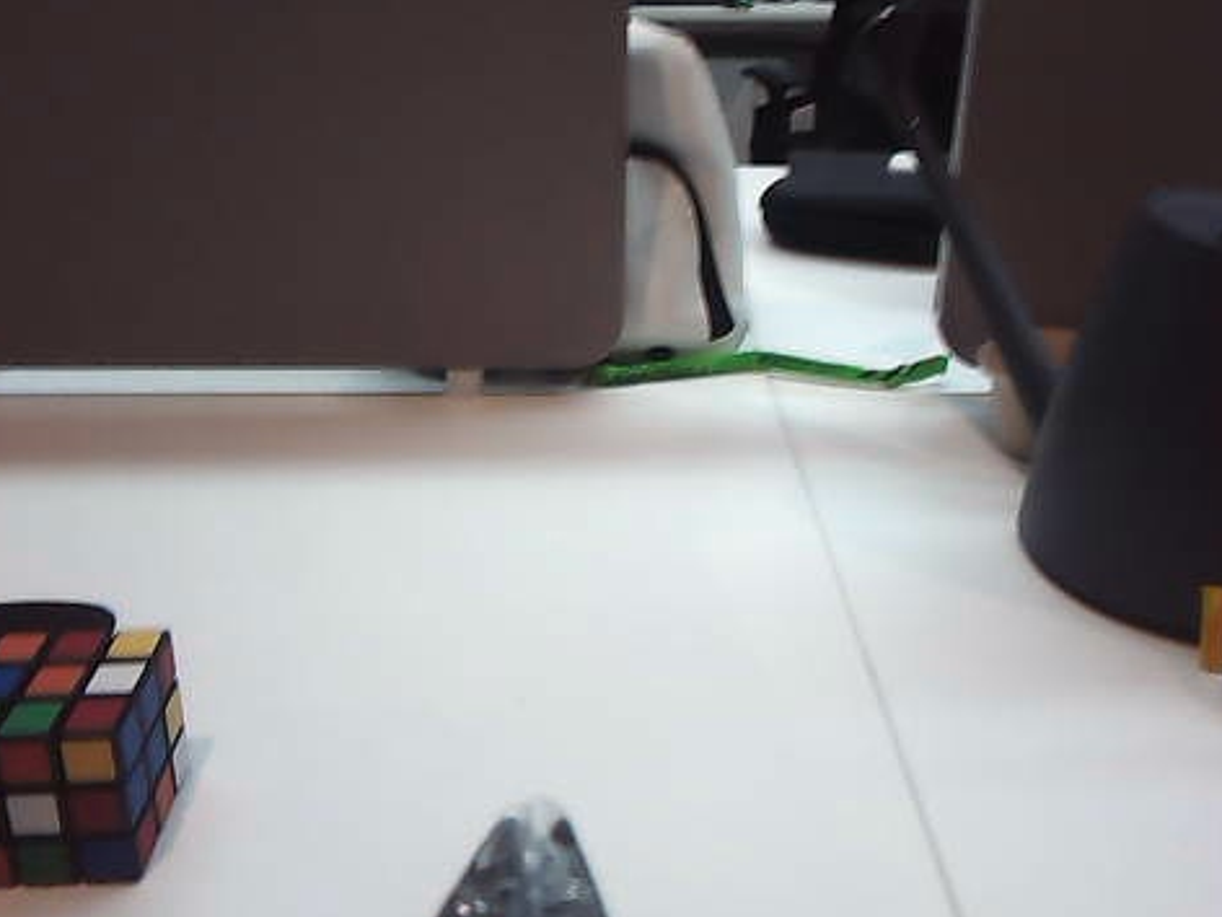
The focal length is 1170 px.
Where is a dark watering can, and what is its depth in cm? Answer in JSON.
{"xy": [1212, 418], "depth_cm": 49.5}
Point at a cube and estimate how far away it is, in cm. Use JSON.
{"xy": [55, 757], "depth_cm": 36.3}
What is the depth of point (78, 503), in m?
0.61
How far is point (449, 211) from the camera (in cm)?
69.9
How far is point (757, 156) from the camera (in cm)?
347.6
